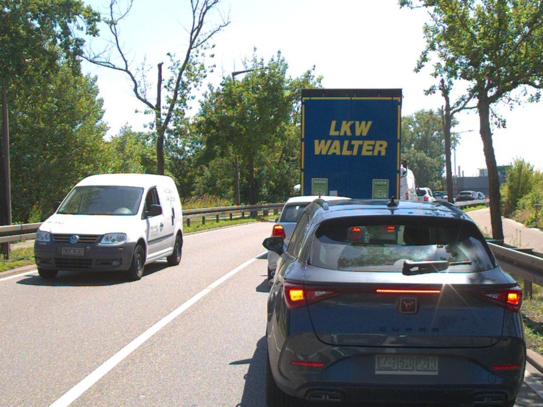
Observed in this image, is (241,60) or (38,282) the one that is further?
(241,60)

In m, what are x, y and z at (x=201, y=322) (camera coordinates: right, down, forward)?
(-0.81, 1.33, 8.97)

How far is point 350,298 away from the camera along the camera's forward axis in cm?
451

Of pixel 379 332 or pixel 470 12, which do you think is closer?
pixel 379 332

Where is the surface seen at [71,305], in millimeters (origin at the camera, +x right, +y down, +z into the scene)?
(-2673, 1299, 10272)

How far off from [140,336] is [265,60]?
33.0 meters

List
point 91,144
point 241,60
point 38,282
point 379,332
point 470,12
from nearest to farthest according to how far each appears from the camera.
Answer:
point 379,332, point 38,282, point 470,12, point 91,144, point 241,60

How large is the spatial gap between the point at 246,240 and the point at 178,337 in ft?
51.9

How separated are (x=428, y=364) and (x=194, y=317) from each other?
5.40m

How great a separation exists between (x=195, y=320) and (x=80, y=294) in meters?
2.89

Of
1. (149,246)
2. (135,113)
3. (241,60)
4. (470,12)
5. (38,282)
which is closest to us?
(38,282)

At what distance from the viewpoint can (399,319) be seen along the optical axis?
4.44m

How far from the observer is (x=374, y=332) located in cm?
442

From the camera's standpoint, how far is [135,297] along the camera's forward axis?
1108 cm

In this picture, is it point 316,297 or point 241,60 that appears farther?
point 241,60

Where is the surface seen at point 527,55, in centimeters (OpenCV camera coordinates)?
(510, -281, 1498)

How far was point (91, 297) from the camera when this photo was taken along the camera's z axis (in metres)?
11.1

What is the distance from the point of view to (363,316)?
14.6ft

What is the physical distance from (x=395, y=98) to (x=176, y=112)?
11279 millimetres

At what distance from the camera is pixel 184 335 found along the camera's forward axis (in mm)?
8086

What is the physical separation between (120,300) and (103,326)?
2.07 metres

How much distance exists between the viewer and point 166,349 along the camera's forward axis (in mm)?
7609

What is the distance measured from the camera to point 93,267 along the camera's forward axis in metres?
13.3
